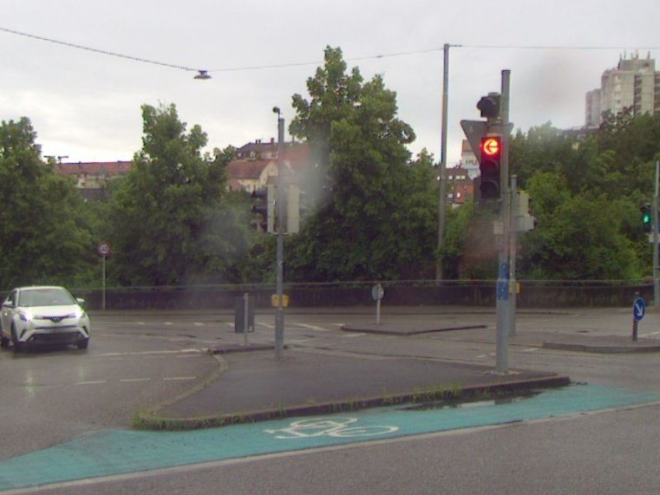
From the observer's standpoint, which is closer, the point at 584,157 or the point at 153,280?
the point at 153,280

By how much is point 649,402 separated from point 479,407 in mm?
1993

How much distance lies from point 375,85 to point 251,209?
22037mm

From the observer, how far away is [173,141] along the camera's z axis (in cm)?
3894

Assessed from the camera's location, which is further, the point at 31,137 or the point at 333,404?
the point at 31,137

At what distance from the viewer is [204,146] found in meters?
40.2

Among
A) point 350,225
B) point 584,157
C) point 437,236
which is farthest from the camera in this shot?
point 584,157

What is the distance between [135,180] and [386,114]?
40.3 ft

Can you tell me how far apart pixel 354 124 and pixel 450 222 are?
5143 millimetres

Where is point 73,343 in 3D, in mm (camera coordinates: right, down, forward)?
(-6004, 2149, 19369)

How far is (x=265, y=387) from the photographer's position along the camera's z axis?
915cm

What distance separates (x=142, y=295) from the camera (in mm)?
38753

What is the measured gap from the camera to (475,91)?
11.9 metres

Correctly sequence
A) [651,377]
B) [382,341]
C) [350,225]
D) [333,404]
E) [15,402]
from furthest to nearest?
[350,225]
[382,341]
[651,377]
[15,402]
[333,404]

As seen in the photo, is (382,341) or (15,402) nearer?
(15,402)

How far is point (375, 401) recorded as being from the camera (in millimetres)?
9471

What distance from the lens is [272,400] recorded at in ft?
28.9

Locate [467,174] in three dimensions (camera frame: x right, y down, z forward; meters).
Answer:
(1.85, -0.95, 11.98)

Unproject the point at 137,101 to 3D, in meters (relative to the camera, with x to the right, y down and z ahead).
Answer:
(-9.05, -6.56, 39.30)

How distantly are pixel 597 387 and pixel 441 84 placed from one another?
2334 cm

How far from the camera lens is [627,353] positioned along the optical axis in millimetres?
14423

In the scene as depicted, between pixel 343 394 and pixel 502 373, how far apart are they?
262 centimetres

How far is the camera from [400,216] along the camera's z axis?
110ft
